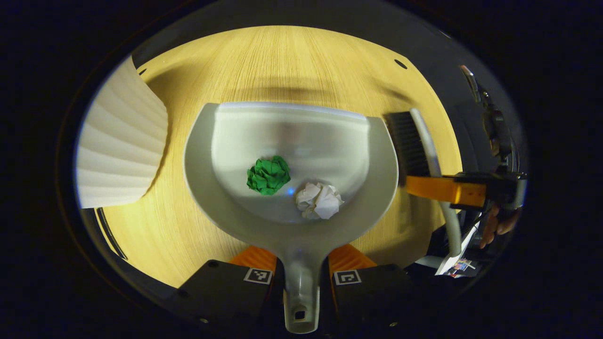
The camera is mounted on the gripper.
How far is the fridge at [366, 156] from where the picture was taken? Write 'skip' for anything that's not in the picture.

skip

